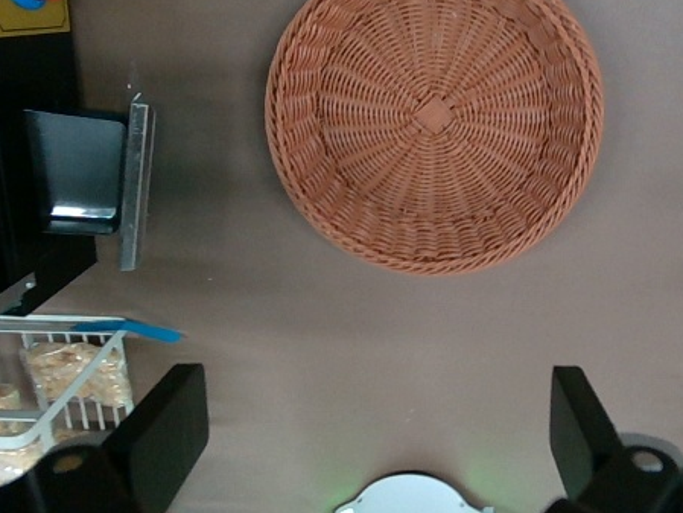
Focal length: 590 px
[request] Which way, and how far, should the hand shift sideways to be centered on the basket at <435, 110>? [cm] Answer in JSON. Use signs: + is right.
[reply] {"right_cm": 2}
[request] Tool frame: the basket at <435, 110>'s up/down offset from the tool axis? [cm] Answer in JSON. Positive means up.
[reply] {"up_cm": 6}
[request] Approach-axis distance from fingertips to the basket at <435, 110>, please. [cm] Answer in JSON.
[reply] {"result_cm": 40}
